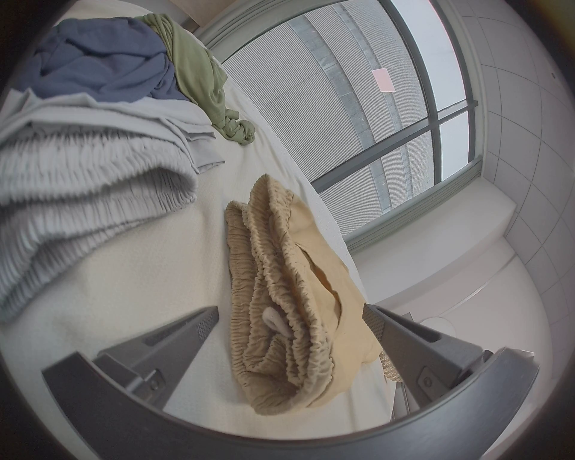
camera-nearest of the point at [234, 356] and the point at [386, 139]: the point at [234, 356]
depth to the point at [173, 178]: 6.8 cm
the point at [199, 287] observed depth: 7.8 cm
